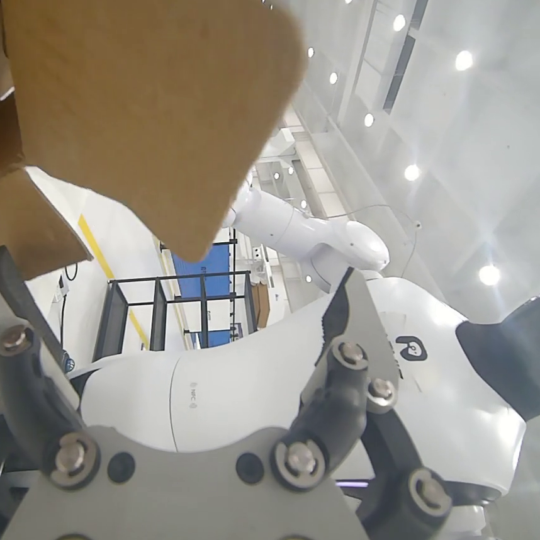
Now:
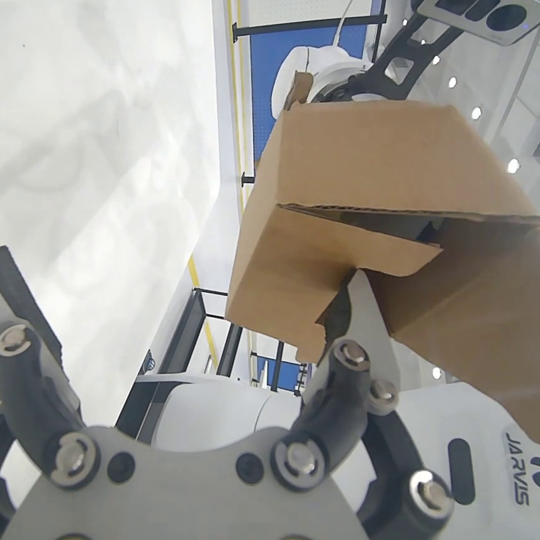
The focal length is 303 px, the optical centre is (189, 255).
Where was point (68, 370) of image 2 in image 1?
out of view
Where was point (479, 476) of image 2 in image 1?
hidden
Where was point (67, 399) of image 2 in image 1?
on the gripper
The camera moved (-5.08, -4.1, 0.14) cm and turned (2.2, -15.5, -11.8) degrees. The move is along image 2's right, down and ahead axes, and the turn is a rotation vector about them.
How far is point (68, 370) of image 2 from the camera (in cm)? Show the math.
Same point in image 1: out of view, so can't triangulate
Depth by eye ~ 27.7 cm
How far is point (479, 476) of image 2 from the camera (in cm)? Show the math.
Same point in image 1: hidden, so can't triangulate
Depth by eye ~ 29.0 cm
